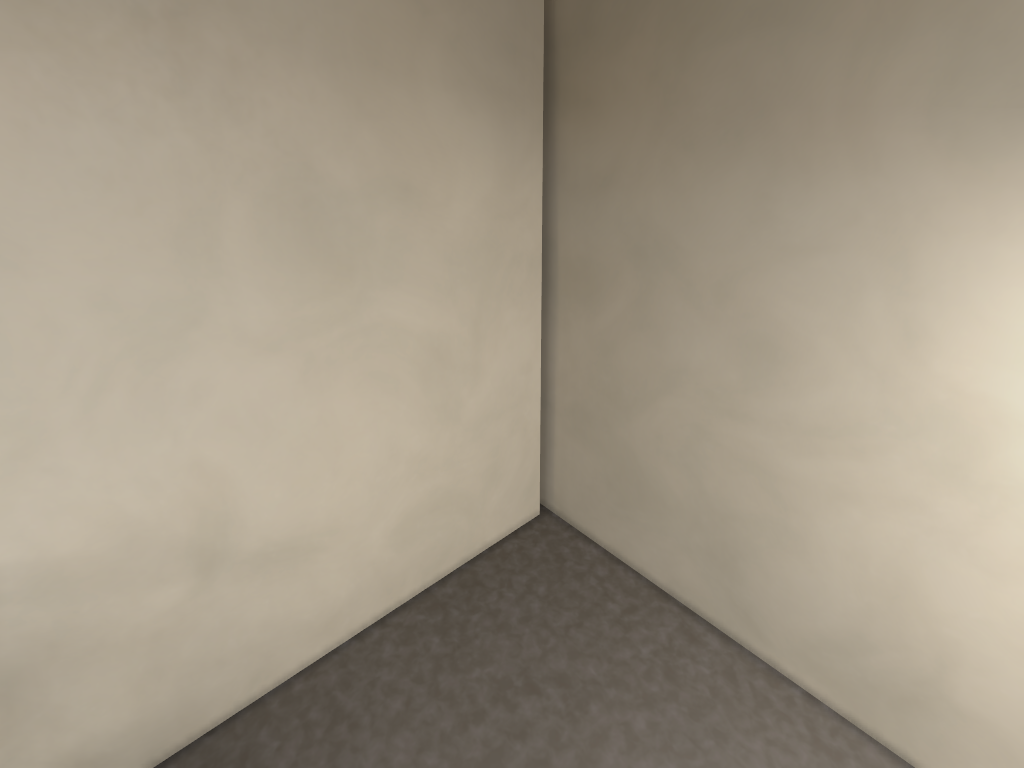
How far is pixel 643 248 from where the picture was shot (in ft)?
4.988

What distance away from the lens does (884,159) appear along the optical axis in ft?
3.402

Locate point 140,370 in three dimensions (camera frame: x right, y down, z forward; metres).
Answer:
(-0.773, -0.028, 1.101)

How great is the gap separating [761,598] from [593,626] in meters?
0.550

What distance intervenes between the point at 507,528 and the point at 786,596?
103.8 centimetres

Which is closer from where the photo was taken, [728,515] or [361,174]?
[361,174]

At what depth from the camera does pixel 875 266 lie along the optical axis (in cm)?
110.7

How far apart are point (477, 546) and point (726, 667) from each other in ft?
3.111

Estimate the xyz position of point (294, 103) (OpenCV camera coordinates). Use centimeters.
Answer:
(-46.0, -59.4, 112.1)

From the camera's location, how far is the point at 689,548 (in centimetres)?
177.3

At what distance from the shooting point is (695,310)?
57.48 inches

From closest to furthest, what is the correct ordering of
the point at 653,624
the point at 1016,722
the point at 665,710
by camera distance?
the point at 1016,722, the point at 665,710, the point at 653,624

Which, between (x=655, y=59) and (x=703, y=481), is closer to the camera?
(x=655, y=59)

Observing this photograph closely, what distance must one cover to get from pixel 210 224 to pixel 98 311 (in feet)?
0.879

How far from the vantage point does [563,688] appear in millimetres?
1626

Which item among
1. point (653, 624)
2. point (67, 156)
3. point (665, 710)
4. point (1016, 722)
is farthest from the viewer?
point (653, 624)

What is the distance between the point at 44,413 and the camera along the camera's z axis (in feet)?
3.342

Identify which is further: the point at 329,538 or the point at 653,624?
the point at 653,624

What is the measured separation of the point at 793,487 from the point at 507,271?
1.033 m

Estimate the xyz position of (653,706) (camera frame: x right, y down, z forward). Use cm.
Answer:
(42.1, 95.8, 157.3)

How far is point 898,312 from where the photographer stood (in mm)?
1104

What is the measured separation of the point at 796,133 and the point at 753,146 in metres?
0.094

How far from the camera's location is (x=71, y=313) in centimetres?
99.3
